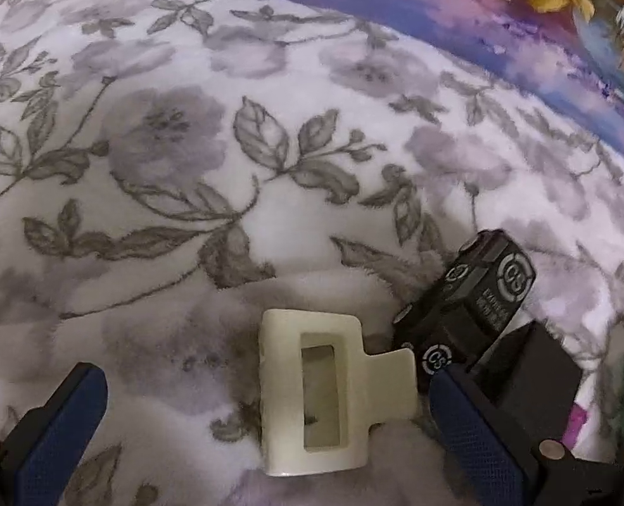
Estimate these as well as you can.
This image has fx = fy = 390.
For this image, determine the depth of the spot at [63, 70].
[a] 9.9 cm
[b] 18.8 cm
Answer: [b]
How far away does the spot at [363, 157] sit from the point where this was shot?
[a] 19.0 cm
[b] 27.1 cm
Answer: [a]
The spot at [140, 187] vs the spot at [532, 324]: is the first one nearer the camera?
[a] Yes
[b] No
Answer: [b]
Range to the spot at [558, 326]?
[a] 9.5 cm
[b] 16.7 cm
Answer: [b]
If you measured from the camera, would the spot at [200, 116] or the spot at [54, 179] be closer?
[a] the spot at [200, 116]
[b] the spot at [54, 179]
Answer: [b]
